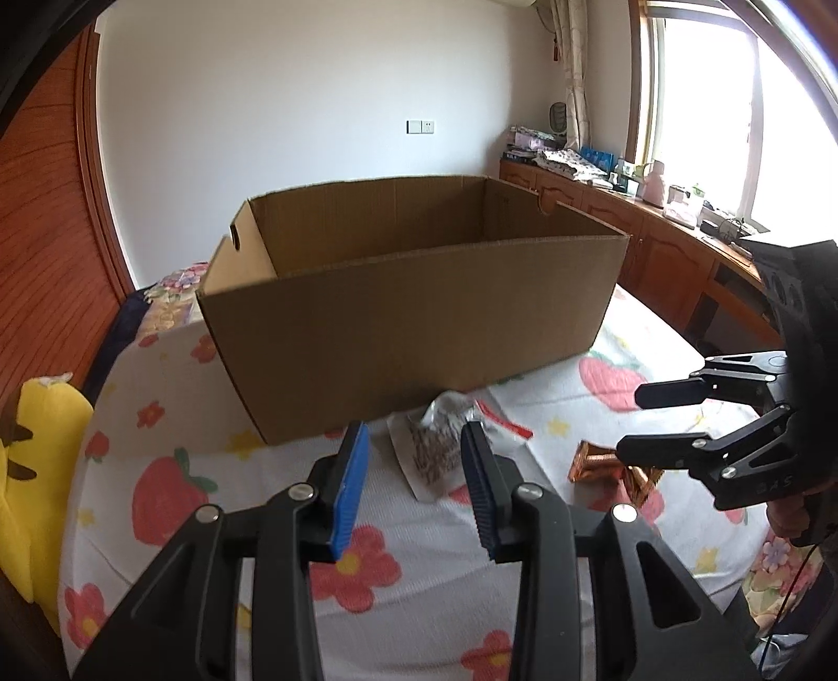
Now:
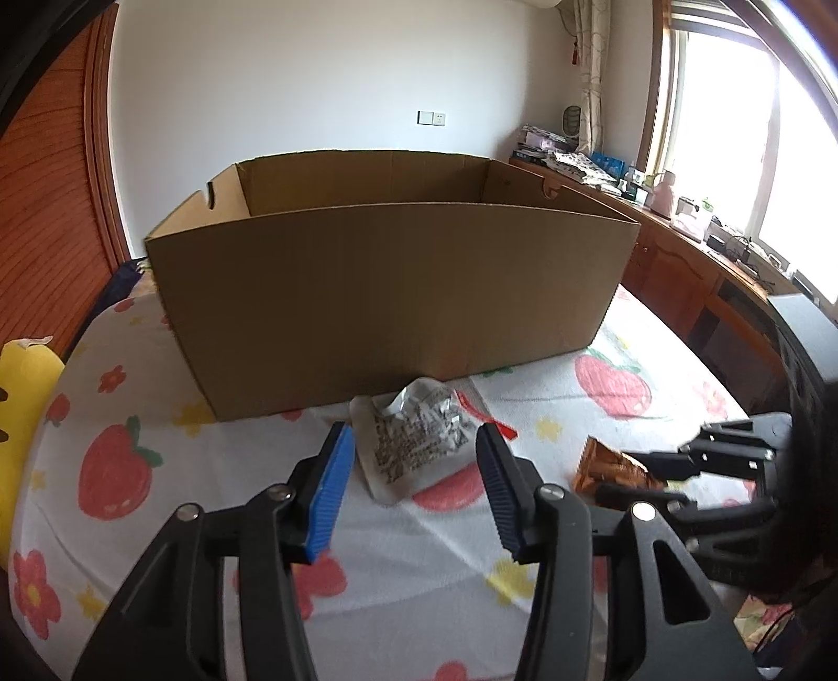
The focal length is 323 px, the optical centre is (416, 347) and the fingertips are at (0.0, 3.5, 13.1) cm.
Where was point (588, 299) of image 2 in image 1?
[587, 311]
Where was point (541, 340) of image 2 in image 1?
[547, 350]
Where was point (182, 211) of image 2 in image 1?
[219, 262]
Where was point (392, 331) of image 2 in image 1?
[418, 356]
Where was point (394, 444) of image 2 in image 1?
[430, 451]
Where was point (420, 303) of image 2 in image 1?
[441, 331]
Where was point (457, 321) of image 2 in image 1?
[473, 343]
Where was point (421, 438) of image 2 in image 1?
[452, 444]
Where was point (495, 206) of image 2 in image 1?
[499, 244]
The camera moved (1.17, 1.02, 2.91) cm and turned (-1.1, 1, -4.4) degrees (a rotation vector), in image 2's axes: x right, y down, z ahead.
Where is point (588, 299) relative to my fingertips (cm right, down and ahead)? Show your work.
In image 1: (587, 311)
Lens distortion: too large to triangulate
Depth by eye ≈ 21.7 cm
Right of the camera ≈ 13.0 cm
Down from the camera ≈ -3.6 cm
Offset = (right, down, depth) - fingertips = (13.0, -3.6, 21.7) - (0.0, 3.5, 13.1) = (13.0, -7.1, 8.6) cm
If I closed now, would that point be between the fingertips? no
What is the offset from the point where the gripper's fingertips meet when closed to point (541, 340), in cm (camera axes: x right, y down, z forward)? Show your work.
In image 1: (547, 350)
Lens distortion: too large to triangulate
Depth by eye ≈ 22.7 cm
Right of the camera ≈ 9.3 cm
Down from the camera ≈ -0.5 cm
Offset = (right, down, depth) - fingertips = (9.3, -0.5, 22.7) - (0.0, 3.5, 13.1) = (9.3, -4.0, 9.6) cm
If I closed now, would that point be between the fingertips? no
